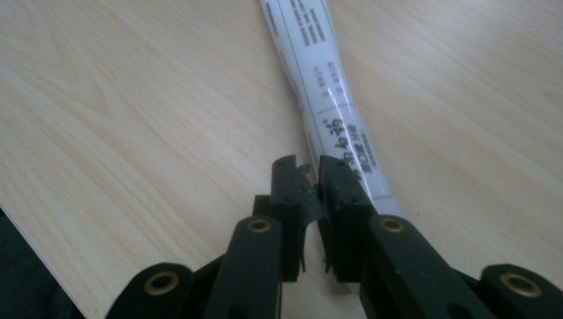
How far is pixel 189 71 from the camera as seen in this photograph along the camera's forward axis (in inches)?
6.81

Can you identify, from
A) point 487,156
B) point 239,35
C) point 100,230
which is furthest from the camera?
point 239,35

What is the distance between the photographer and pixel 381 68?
7.20 inches

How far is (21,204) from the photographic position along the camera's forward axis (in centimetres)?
13.6

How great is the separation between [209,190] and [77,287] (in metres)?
0.068

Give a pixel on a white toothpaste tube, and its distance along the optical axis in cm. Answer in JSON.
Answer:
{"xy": [328, 85], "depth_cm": 13.6}

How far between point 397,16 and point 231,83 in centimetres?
12.8

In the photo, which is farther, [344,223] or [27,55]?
[27,55]

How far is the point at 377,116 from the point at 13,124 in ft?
0.653

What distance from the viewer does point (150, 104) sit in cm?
16.2

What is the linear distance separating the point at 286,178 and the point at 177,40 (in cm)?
14.2

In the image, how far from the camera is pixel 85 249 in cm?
13.0

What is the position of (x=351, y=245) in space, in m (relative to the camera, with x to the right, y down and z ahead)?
(0.018, 0.022, 0.075)

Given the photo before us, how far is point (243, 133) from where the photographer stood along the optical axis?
15.8cm

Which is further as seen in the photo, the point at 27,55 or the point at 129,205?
the point at 27,55

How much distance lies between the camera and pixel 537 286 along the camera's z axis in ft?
0.176

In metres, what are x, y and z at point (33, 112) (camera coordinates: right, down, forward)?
(-0.135, -0.026, 0.156)

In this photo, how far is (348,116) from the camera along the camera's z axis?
0.122 m
